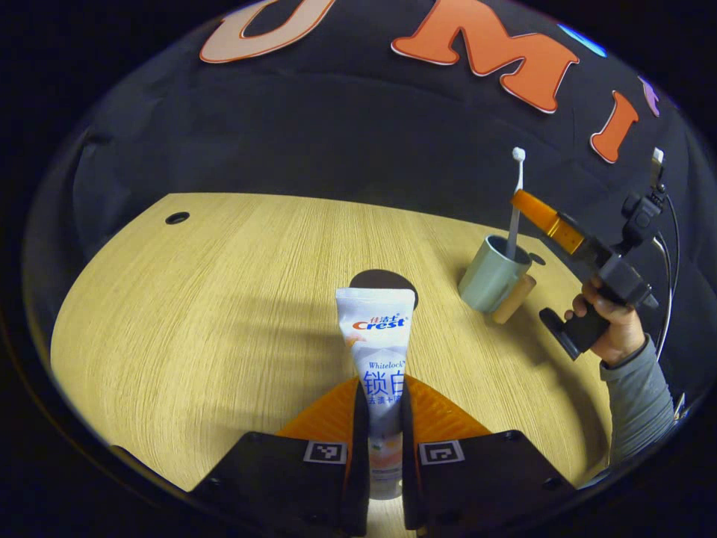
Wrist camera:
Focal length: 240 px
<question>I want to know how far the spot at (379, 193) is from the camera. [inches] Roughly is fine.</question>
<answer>22 inches from the camera.</answer>
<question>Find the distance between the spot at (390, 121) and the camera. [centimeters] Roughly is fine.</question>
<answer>That's 41 centimeters.</answer>
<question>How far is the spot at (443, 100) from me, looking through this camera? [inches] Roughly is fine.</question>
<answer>14 inches.</answer>
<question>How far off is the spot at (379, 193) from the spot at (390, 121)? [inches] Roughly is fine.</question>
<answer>Around 8 inches.</answer>
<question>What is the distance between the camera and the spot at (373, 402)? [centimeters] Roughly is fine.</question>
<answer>The spot at (373, 402) sits about 10 centimeters away.</answer>
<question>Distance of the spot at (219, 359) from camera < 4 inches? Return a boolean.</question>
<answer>False</answer>
